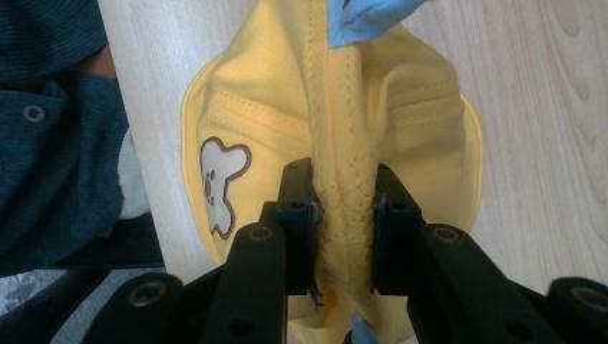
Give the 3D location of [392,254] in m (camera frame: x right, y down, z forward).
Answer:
(0.023, 0.021, 0.080)

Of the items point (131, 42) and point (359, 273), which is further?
point (131, 42)

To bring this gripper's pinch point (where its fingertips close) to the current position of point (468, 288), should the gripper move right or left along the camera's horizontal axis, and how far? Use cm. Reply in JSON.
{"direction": "right", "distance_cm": 2.1}

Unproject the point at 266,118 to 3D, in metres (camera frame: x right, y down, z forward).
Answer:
(-0.015, -0.021, 0.122)

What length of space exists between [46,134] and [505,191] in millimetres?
368

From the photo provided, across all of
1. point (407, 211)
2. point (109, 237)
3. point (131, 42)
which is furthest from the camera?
point (109, 237)

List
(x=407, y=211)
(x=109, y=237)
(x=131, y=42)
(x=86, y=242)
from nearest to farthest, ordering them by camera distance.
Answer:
(x=407, y=211) → (x=131, y=42) → (x=86, y=242) → (x=109, y=237)

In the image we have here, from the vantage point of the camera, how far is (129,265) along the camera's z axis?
0.40m

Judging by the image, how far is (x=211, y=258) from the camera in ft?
0.80

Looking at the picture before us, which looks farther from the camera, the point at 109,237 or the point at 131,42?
the point at 109,237

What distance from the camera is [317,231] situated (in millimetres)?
86

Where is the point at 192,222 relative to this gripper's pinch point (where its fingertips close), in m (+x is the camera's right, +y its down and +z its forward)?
(-0.095, 0.033, 0.130)

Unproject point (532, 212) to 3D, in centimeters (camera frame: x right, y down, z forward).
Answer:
(18.4, 3.3, 24.8)

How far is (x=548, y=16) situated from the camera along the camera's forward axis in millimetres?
236

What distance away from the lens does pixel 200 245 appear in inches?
9.59

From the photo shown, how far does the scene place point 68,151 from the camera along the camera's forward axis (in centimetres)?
26.9

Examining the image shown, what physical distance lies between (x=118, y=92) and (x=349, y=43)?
26.7 centimetres

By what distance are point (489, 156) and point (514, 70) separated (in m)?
0.07

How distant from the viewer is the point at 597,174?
9.69 inches

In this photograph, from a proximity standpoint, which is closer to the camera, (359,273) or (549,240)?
(359,273)

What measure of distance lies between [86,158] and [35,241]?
0.11m

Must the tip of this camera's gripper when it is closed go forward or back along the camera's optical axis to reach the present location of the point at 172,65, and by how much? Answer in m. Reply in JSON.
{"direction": "forward", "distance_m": 0.121}

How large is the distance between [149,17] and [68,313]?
0.37m

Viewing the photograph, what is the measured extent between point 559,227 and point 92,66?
1.379 ft

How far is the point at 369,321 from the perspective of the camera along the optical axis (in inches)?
3.72

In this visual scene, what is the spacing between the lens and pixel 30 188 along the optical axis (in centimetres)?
26.1

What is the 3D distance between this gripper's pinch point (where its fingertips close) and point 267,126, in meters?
0.03
